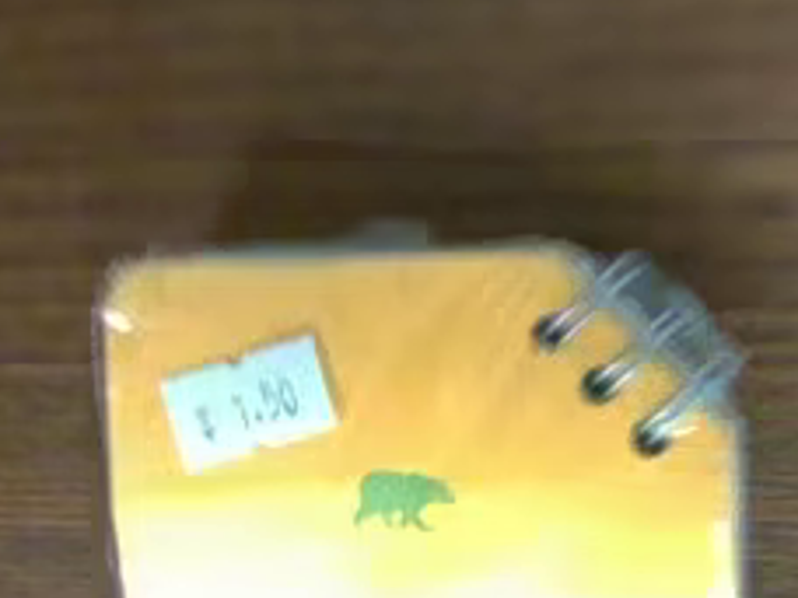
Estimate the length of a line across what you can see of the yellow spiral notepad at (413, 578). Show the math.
True span ~ 7.7 cm
Edges: (125, 583), (737, 573)
Span in pixels = sqrt((737 - 125)**2 + (583 - 573)**2) = 612 px
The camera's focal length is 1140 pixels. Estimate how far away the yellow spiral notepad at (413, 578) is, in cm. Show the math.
Distance from the camera = focal length * true span / span in pixels = 1140 * 7.7 / 612 = 14.3 cm
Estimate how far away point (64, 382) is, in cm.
17.3
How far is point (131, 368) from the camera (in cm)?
14.2
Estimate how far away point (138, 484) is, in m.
0.14
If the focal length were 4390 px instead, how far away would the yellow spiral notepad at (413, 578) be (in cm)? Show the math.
Distance from the camera = focal length * true span / span in pixels = 4390 * 7.7 / 612 = 55.2 cm
